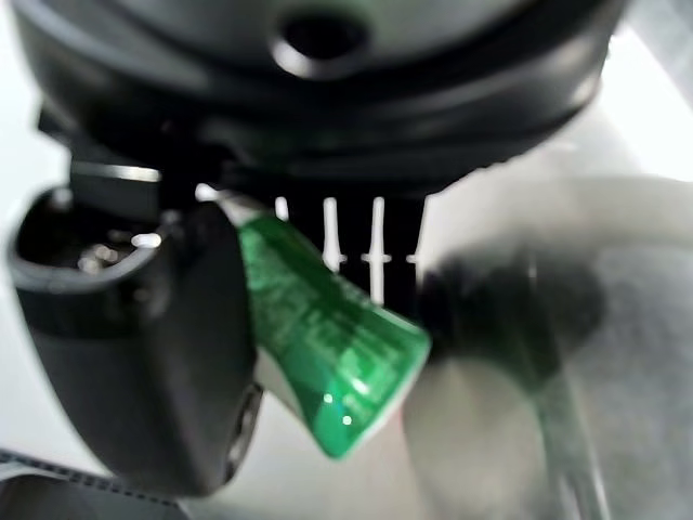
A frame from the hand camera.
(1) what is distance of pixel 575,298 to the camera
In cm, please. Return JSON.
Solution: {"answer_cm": 13}
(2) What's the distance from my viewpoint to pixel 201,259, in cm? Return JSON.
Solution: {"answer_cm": 6}
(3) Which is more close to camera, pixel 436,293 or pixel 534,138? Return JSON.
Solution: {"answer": "pixel 534,138"}
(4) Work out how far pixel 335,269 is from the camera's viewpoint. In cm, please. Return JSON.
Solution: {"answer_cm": 12}
